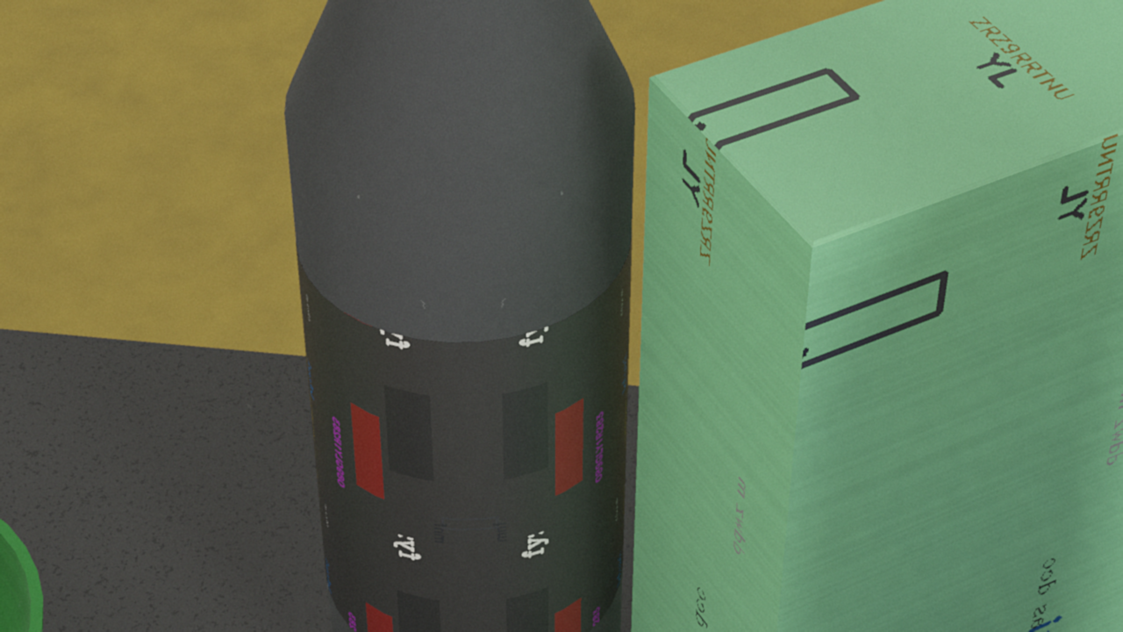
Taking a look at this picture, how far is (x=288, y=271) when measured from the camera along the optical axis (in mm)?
2183

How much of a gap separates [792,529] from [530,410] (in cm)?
7.2

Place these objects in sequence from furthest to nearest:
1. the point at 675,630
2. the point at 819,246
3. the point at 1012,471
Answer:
the point at 675,630 > the point at 1012,471 > the point at 819,246

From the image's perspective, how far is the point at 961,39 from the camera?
50.2 centimetres

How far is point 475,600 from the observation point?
585 mm

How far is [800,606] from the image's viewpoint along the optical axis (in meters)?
0.524

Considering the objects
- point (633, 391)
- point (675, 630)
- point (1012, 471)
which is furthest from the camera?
point (633, 391)

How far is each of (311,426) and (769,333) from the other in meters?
0.270

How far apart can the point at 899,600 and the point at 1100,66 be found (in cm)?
12.7

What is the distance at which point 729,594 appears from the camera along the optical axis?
1.779 ft

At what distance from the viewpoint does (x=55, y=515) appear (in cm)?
69.7

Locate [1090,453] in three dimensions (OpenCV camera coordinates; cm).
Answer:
(11.7, 3.0, 54.4)

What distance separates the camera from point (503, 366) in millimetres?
536

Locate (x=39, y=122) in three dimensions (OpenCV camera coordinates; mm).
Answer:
(-496, -184, 2344)

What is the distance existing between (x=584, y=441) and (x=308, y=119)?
4.06 inches

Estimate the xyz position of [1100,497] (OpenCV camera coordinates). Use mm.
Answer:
(122, 41, 557)

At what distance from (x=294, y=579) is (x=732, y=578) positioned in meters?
0.180

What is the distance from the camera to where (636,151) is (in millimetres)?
2313

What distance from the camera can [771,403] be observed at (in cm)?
49.1

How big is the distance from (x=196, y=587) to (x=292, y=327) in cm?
145.8

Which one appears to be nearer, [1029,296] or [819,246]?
[819,246]

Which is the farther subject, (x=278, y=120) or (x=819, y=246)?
(x=278, y=120)

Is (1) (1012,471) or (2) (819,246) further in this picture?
(1) (1012,471)
